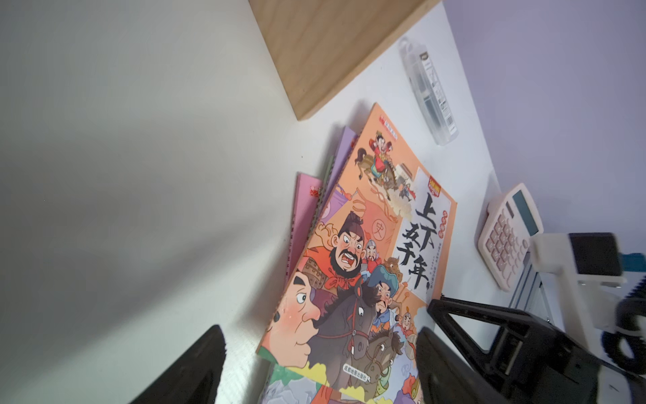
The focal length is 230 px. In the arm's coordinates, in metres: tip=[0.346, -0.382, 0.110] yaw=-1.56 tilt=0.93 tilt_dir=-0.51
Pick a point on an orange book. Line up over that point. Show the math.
Orange book: pixel (366, 279)
Going straight down, the gripper lands at: (256, 314)
Gap right in the image ~ 0.093 m
Gap up in the image ~ 0.022 m
Image right, in the arm's axes = (cos(yaw), sin(yaw)) = (cos(-1.56), sin(-1.56)) = (0.011, -1.000)
Image up, in the arm's axes = (-sin(yaw), cos(yaw)) = (1.000, 0.011)
Move = gap right * image right + gap up * image up = 0.093 * (0.011, -1.000) + 0.022 * (1.000, 0.011) = (0.023, -0.093) m
Target = tip + move = (0.346, -0.382) + (0.023, -0.093) = (0.369, -0.475) m
Distance to move = sqrt(0.023**2 + (-0.093)**2) = 0.096 m
Lined up before moving (within 0.02 m)? 0.096 >= 0.02, so no
